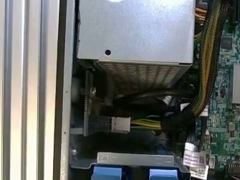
In this image, the depth of the spot at (104, 9) is roughly 158 millimetres.
Of the spot at (82, 124) and the spot at (159, 140), the more distant from the viewpoint is the spot at (159, 140).
Seen from the camera, the spot at (182, 176) lies at a depth of 158 millimetres.
The camera sees the spot at (185, 28) at a depth of 154 millimetres.
The Euclidean distance from the spot at (185, 28) to the spot at (167, 62) measures 21 millimetres.
Measured point to point, the spot at (82, 124) and the spot at (159, 140) are 91 millimetres apart.
Measured point to point, the spot at (182, 176) and the spot at (104, 9) are 103 millimetres apart.
